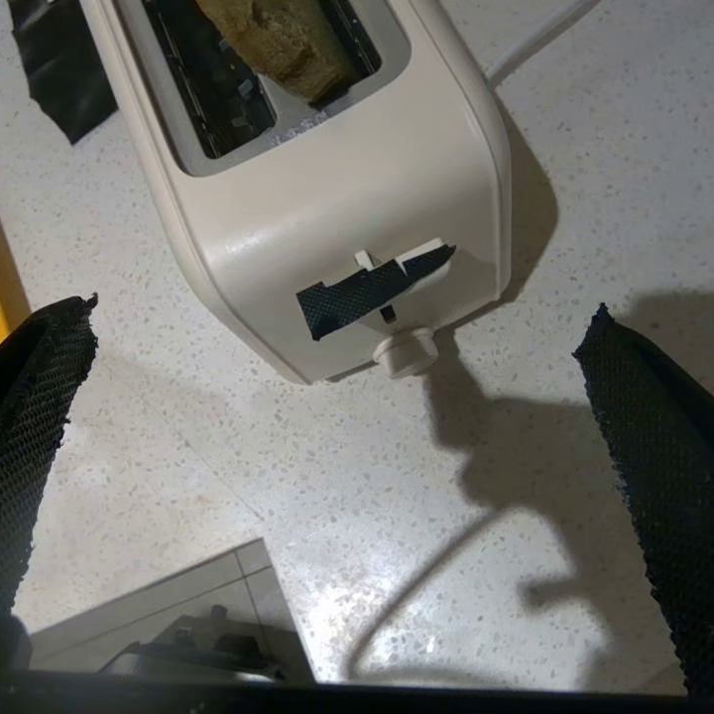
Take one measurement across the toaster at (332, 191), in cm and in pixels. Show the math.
Real span ~ 13.2 cm
Edges: (152, 191), (510, 191)
Span in pixels = 510 - 152 = 358 px
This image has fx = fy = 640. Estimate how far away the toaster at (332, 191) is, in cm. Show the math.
Depth = focal length * real span / span in pixels = 640 * 13.2 / 358 = 23.6 cm
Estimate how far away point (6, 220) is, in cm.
47.4
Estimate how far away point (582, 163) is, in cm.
36.7
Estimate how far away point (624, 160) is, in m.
0.360
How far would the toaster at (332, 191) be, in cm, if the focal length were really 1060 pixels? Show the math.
Depth = focal length * real span / span in pixels = 1060 * 13.2 / 358 = 39.1 cm
